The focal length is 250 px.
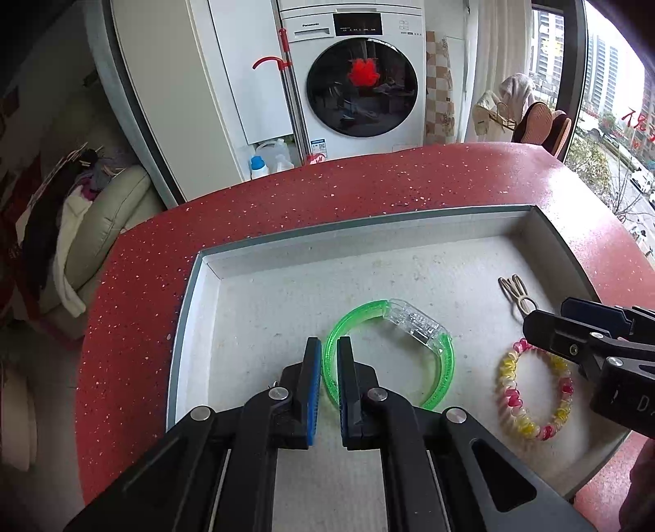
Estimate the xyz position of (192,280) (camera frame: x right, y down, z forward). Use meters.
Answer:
(-0.096, 0.000, 0.158)

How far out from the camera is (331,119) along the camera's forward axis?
0.948 meters

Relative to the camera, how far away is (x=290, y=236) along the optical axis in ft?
0.565

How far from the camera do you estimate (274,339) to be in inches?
6.27

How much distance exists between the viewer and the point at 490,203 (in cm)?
22.0

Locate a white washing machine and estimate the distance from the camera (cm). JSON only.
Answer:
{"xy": [360, 77], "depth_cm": 79.6}

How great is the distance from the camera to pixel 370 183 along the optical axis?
256 millimetres

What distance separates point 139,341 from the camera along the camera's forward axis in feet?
0.569

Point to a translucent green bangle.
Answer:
[443, 360]

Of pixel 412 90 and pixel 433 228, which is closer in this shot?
pixel 433 228

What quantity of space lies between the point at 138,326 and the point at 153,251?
0.337 feet

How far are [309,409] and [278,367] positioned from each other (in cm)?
8.1

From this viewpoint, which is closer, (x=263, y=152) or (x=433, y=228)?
(x=433, y=228)

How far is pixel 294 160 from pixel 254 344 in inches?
41.83

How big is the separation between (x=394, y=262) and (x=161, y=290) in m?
0.212

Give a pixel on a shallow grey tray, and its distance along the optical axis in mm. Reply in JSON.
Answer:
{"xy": [368, 237], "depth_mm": 179}

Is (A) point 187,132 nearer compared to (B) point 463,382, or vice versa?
(B) point 463,382

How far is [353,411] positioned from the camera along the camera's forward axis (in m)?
0.071

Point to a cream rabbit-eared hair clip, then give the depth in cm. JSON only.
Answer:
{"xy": [516, 293], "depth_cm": 15.1}

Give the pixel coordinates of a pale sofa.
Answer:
[102,221]

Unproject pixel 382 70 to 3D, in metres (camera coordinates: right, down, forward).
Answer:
(0.216, -0.876, 0.770)

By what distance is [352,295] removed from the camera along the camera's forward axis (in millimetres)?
172

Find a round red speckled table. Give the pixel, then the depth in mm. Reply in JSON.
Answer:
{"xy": [368, 184], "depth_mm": 255}
